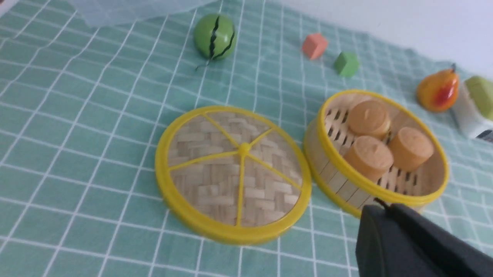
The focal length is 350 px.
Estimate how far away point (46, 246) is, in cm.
35.2
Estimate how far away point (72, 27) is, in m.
0.593
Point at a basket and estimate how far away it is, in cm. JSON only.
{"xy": [411, 189], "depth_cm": 51.0}
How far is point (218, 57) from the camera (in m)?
0.638
